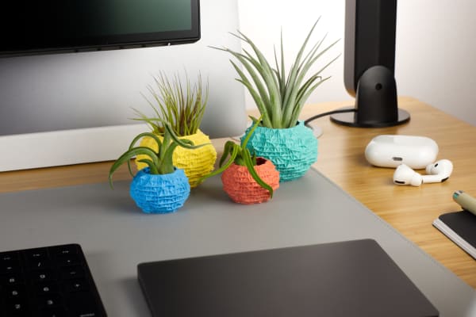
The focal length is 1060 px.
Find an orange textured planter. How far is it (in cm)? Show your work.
Position in the image: (247, 182)
Edge pixels: (223, 188), (278, 176)
Apparent span = √((278 - 223)² + (188 - 176)²) = 56 px
Real span ≈ 4.4 cm
Depth = focal length × real span / apparent span = 1060 × 4.4 / 56 = 83.3 cm
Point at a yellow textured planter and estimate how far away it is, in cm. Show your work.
Position in the image: (188, 157)
Edge pixels: (137, 155), (216, 159)
Apparent span = √((216 - 137)² + (159 - 155)²) = 79 px
Real span ≈ 6.3 cm
Depth = focal length × real span / apparent span = 1060 × 6.3 / 79 = 84.5 cm
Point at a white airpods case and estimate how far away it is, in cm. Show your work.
Position in the image: (401, 150)
Edge pixels: (365, 150), (437, 151)
Apparent span = √((437 - 365)² + (151 - 150)²) = 72 px
Real span ≈ 6.2 cm
Depth = focal length × real span / apparent span = 1060 × 6.2 / 72 = 91.3 cm
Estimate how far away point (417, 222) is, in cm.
79.9
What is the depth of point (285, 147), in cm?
86.7
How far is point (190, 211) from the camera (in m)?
0.822
